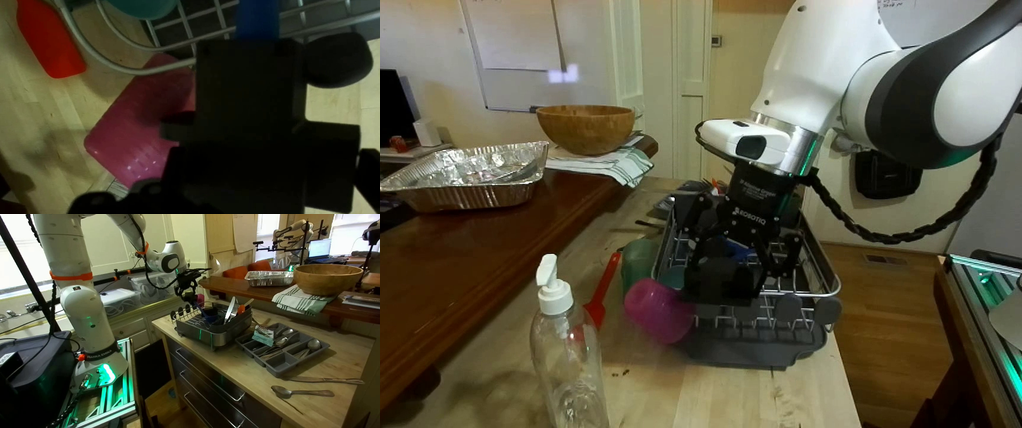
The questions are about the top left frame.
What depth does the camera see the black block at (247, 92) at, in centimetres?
14.6
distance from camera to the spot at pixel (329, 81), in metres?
0.172
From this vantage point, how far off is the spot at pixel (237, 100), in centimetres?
14.7
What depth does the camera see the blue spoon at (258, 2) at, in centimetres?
16.7
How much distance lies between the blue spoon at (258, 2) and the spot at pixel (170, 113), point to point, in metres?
0.085
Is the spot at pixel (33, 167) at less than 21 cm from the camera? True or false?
False.
